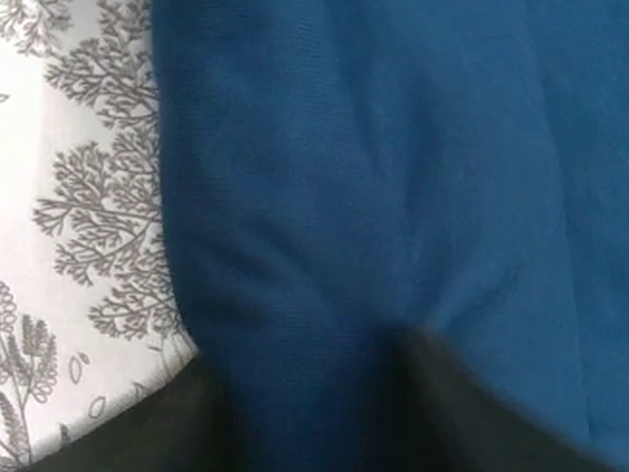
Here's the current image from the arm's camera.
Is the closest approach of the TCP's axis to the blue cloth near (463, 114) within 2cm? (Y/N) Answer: N
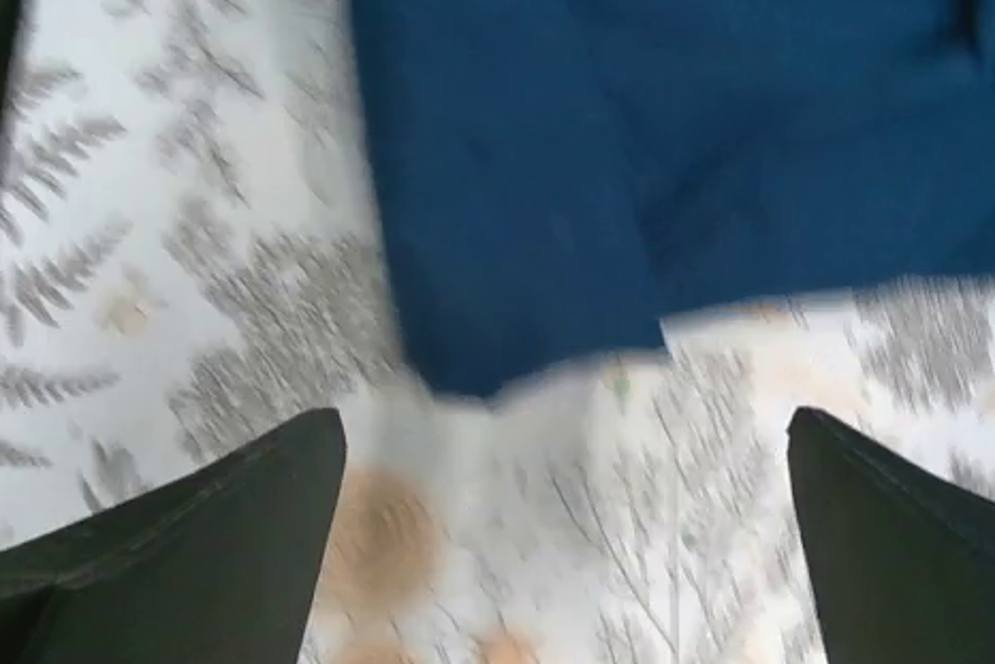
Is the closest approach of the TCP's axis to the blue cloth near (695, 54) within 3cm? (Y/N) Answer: N
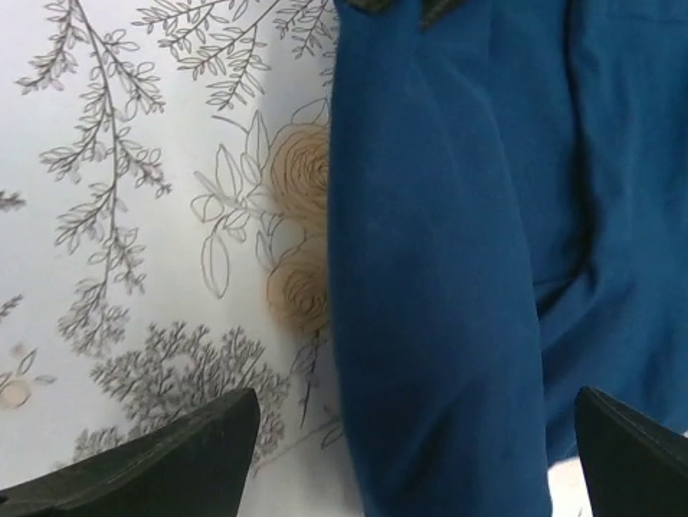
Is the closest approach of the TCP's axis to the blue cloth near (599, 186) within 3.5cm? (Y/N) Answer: N
